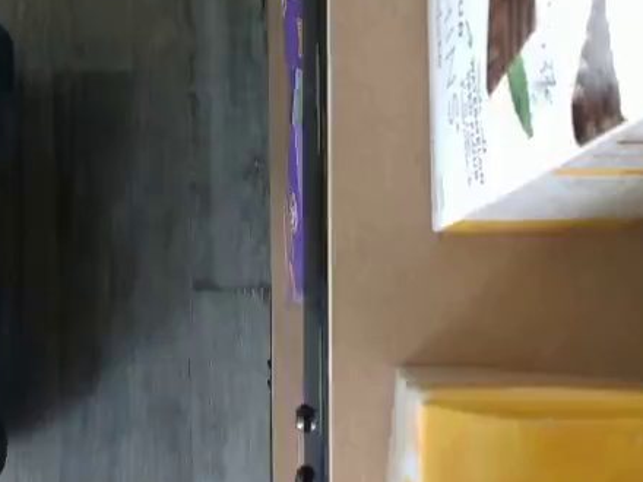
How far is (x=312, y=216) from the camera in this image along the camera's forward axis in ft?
0.95

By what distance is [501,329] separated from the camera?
0.807 feet

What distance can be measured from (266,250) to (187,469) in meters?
0.25

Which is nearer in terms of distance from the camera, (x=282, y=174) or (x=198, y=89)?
(x=282, y=174)

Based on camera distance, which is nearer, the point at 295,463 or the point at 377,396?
the point at 377,396

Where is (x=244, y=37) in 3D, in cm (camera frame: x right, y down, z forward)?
(-8.6, -22.8, 100.1)

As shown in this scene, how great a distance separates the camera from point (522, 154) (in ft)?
0.54

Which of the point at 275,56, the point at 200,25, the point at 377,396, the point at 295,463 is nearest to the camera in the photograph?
the point at 377,396

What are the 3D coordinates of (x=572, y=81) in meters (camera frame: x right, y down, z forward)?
(0.039, -0.025, 0.138)

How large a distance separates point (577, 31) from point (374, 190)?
11.7 cm

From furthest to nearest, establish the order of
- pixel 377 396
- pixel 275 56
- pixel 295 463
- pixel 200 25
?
pixel 200 25
pixel 275 56
pixel 295 463
pixel 377 396

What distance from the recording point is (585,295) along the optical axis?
0.814ft

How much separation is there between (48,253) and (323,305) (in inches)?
29.80

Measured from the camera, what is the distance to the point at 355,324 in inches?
9.59

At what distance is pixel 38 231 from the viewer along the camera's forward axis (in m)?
0.96

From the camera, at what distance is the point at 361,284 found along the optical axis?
0.24m

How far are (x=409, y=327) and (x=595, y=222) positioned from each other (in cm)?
5.7

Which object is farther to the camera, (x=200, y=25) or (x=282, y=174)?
(x=200, y=25)

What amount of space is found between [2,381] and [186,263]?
22.4cm

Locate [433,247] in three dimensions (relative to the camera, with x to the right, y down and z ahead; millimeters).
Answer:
(31, 2, 247)

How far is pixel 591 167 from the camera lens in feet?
0.49

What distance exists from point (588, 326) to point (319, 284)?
80 mm

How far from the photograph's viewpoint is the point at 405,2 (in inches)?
10.07
